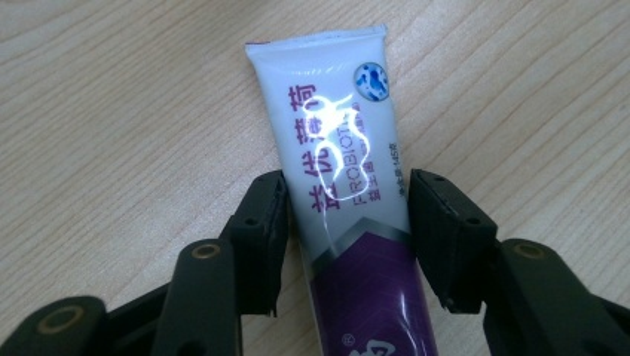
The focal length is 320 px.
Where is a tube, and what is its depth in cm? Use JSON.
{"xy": [320, 70], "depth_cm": 9.9}
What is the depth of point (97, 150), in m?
0.112
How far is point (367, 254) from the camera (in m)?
0.079
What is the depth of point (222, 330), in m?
0.049
